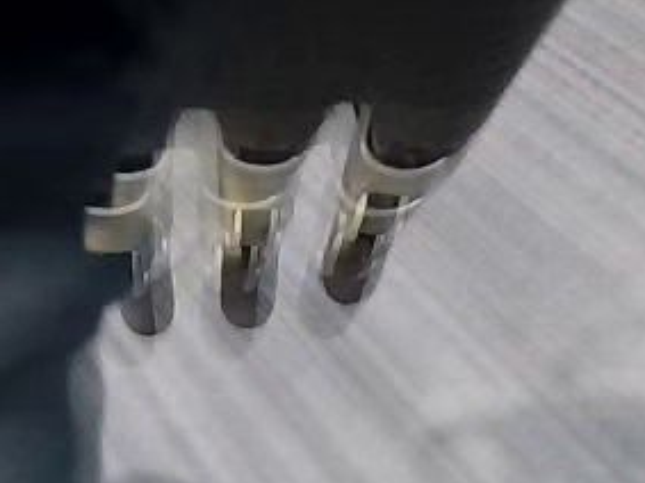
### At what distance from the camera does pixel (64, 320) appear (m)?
0.059 m

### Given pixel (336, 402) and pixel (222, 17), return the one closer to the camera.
pixel (222, 17)

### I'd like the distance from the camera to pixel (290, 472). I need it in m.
0.605 m

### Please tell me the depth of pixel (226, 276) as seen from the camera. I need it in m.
0.151 m

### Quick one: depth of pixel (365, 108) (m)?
0.087 m

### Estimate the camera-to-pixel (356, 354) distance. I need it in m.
0.643 m

